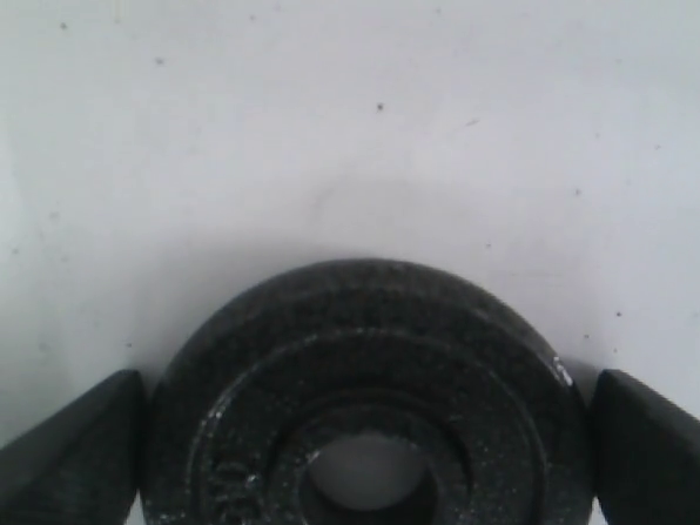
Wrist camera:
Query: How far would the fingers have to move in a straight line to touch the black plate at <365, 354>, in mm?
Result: 23 mm
